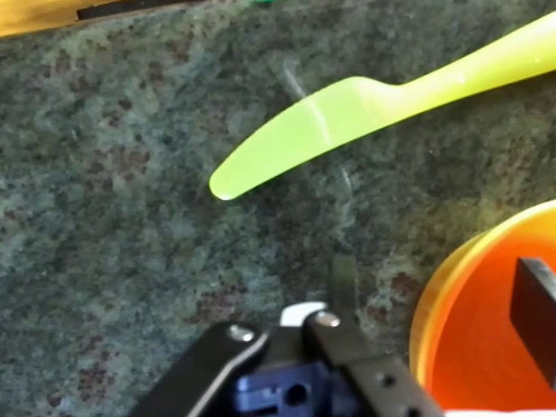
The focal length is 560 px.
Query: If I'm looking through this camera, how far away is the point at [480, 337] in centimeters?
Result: 22cm.
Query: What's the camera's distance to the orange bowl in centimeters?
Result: 22cm.
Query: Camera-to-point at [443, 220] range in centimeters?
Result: 22cm.
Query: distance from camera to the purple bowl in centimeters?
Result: Purple bowl not found.
